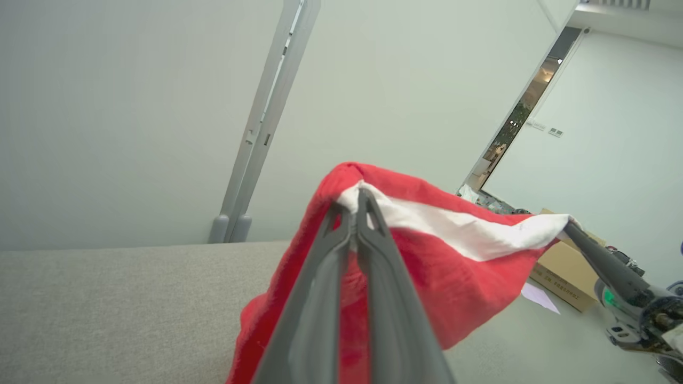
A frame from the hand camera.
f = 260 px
Query: whether the point at 538,242 is farther from the viewer than the point at 313,164
(Y/N)
Result: N.
Query: whether the point at 97,258 is farther from the viewer than the point at 198,78
(Y/N)
Result: N.
Query: whether the point at 348,143 is farther from the viewer than the point at 208,38
(Y/N)
Result: Y.
Query: Find the depth of the point at 137,196.
Result: Approx. 58.1 centimeters.
Query: Tell me how far it is between the point at 97,258 and the point at 198,78.
Result: Approx. 37.8 centimeters.
